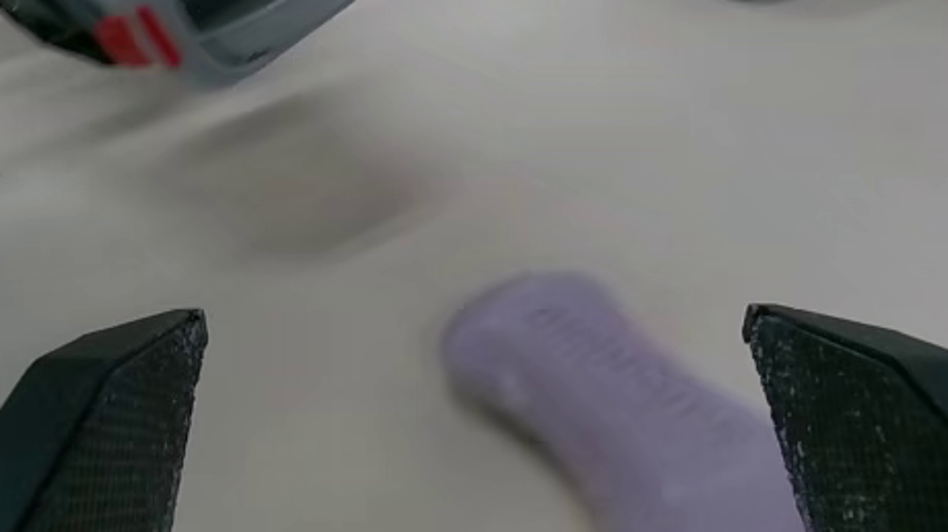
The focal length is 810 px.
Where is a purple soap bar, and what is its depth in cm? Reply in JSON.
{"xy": [679, 473], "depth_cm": 17.2}
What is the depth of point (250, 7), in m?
0.22
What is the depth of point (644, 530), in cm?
17.2
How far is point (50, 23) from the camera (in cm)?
26.1
